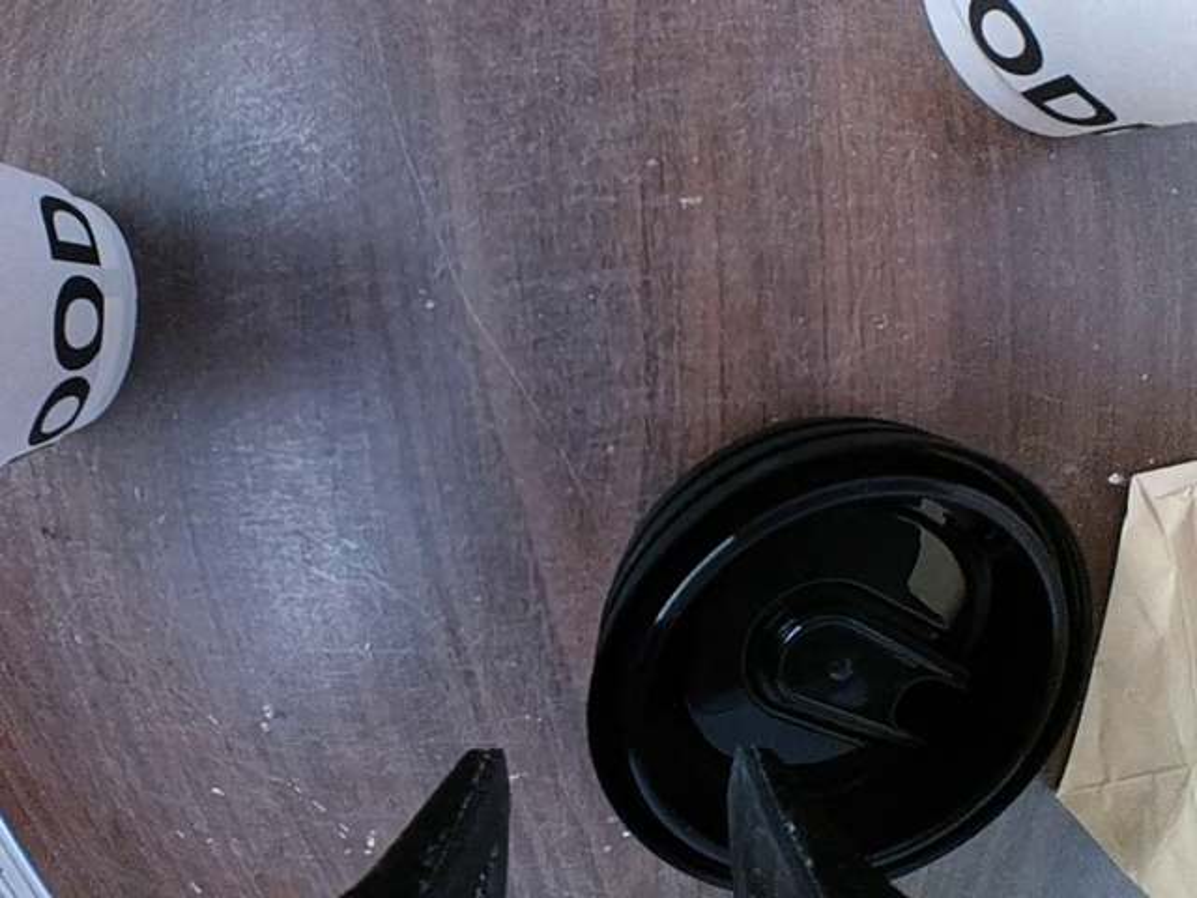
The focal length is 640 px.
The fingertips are 4.5 cm off the table.
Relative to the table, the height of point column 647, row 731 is 4.0 cm.
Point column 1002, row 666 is 3.8 cm above the table.
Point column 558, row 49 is 0.0 cm above the table.
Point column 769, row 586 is 2.7 cm above the table.
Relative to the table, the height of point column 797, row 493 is 4.4 cm.
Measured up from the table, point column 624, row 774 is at 4.2 cm.
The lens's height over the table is 12.5 cm.
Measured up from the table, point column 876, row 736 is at 3.1 cm.
